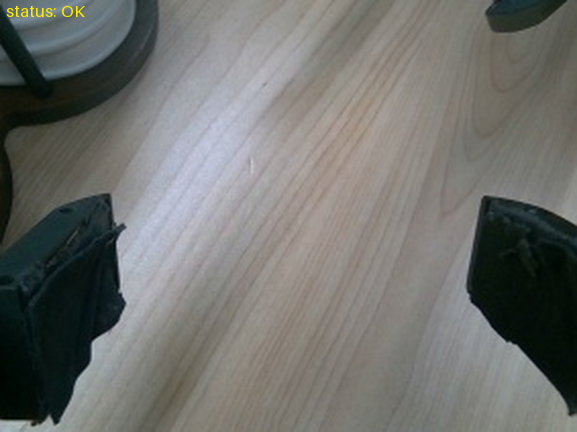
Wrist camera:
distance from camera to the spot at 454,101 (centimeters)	21.4
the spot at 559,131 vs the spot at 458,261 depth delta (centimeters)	3.4
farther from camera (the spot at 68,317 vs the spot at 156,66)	spot at 156,66
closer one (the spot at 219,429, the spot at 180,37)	spot at 219,429
